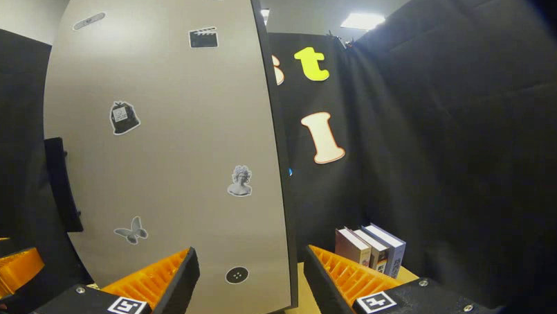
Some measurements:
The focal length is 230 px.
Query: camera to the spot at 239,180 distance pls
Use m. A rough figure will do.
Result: I'd estimate 0.33 m.
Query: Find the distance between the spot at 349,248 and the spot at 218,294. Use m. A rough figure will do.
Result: About 0.36 m.
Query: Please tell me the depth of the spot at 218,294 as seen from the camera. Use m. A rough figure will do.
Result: The depth is 0.32 m.
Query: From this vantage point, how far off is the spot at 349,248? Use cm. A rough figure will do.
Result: Its depth is about 53 cm.
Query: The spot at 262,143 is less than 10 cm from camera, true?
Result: No
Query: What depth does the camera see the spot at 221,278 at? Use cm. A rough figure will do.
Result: 32 cm.
